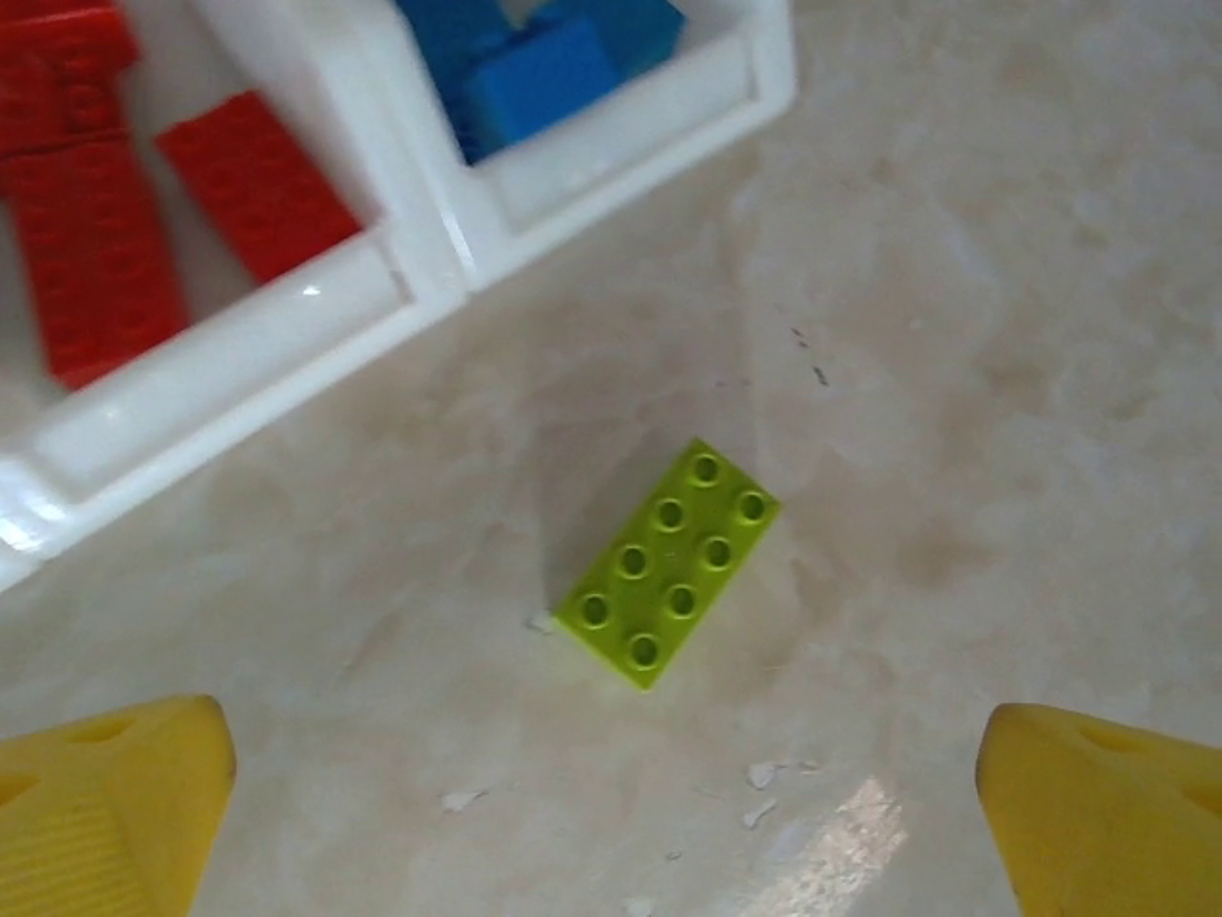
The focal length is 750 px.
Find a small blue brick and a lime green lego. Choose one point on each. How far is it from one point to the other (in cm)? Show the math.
Small blue brick: at (548, 75), depth ≈ 18.5 cm
Lime green lego: at (652, 587), depth ≈ 19.5 cm
Gap across the image ≈ 13.1 cm
Depth gap = 19.5 − 18.5 = 1.0 cm
Straight-line distance = √(gap across the image² + depth gap²) = √(13.1² + 1.0²) = 13.1 cm
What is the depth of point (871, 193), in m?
0.260
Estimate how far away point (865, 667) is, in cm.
21.8
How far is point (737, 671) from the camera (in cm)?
21.3
